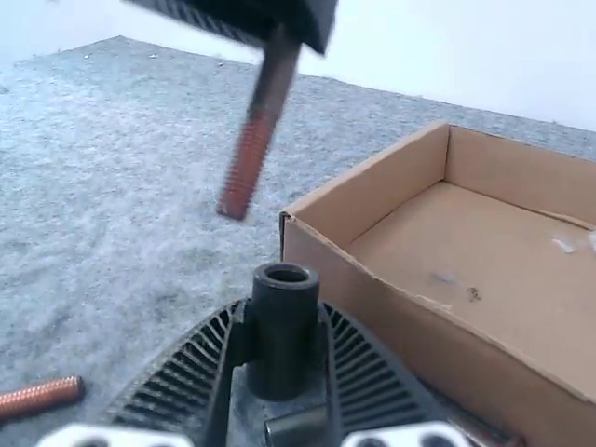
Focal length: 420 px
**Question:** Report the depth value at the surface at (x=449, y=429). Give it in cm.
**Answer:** Estimated at 7.7cm.

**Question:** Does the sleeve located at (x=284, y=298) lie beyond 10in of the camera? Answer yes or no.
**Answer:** no

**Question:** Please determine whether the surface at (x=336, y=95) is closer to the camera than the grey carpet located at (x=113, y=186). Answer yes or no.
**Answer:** no

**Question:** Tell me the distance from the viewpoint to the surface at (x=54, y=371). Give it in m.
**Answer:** Somewhere near 0.176m.

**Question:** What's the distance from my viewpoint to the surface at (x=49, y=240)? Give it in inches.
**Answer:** Approximately 9.7in.

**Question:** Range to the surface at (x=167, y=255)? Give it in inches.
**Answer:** Around 9.4in.

